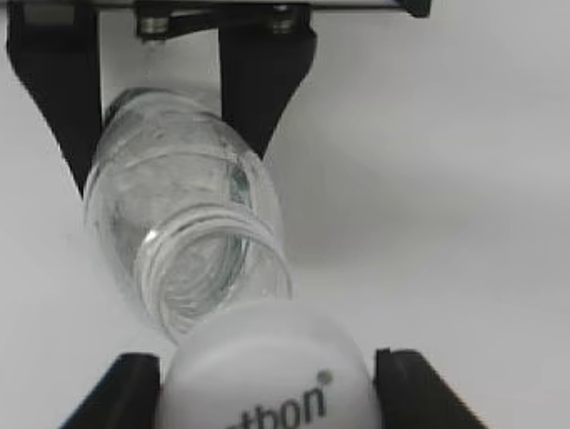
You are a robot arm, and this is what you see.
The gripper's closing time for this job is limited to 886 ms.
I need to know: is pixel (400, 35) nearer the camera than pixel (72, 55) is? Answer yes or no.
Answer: No
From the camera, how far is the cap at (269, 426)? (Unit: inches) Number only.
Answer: 4
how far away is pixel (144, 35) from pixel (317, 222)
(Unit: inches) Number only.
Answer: 6
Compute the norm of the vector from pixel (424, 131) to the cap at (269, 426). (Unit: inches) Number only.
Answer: 10
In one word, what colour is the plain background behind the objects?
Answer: White
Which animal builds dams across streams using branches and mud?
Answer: The beaver
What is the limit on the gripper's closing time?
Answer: 886 ms
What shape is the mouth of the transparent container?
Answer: Round, like a ring
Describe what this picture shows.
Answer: A clear, open-mouthed container is held between two black gripper fingers, with a rounded white object bearing dark lettering in front of it, against a plain pale background.
